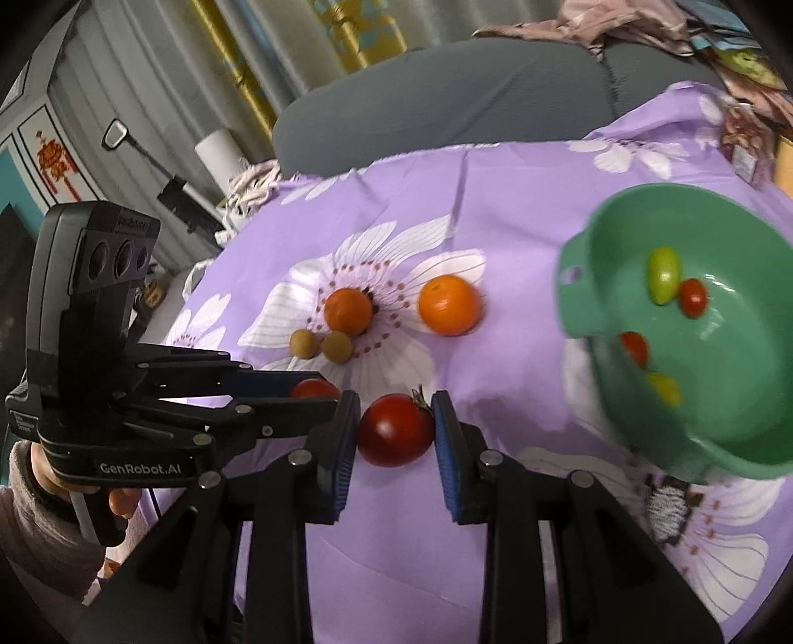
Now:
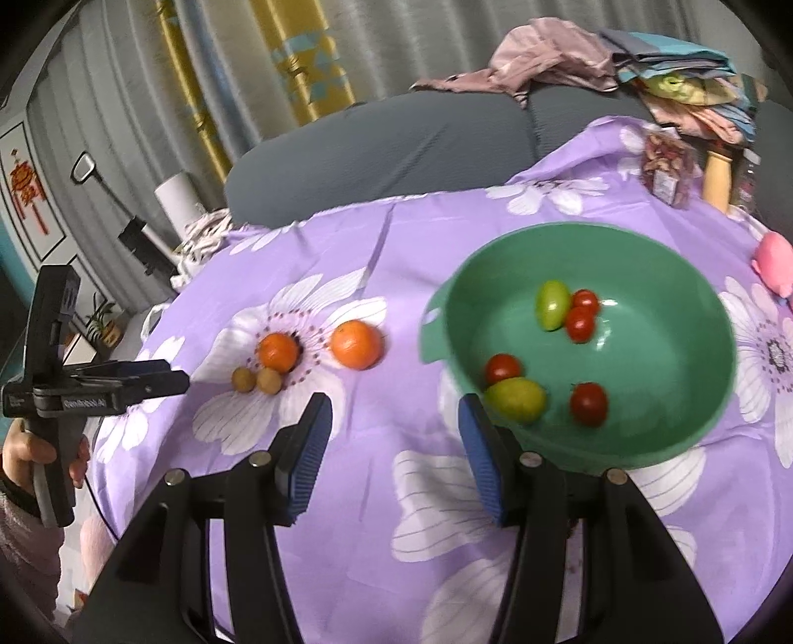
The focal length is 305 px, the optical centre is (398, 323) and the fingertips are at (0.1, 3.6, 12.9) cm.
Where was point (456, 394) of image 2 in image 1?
[579, 370]
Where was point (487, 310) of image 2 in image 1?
[607, 274]
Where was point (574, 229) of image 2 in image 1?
[688, 193]
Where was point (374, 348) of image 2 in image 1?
[472, 311]
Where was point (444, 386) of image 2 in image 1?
[568, 360]
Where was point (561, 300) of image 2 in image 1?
[673, 271]
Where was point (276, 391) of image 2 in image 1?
[346, 358]
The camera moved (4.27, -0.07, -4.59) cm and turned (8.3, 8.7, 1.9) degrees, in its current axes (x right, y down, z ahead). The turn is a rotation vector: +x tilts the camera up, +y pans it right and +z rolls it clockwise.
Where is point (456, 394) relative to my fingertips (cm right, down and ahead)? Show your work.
Match in image 1: (579, 370)
Lens distortion: too large to triangulate
Depth: about 19.5 cm
Right of the camera = (x - centre x) * depth / focal length = (456 - 398) * 19.5 / 305 = 3.7 cm
Down from the camera = (y - centre y) * depth / focal length = (394 - 323) * 19.5 / 305 = 4.5 cm
Offset = (right, down, depth) - fingertips = (3.7, 4.5, 19.5) - (0.1, 3.6, 12.9) = (3.6, 0.9, 6.6) cm
Is that point where the fingertips would close? no
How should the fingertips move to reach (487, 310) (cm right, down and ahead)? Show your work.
Match in image 1: (607, 274)
Lens distortion: too large to triangulate
Depth: about 24.4 cm
Right of the camera: about 7.4 cm
Down from the camera: about -1.1 cm
Offset = (right, down, depth) - fingertips = (7.4, -1.1, 24.4) - (0.1, 3.6, 12.9) = (7.3, -4.7, 11.5) cm
Is that point where the fingertips would close? no
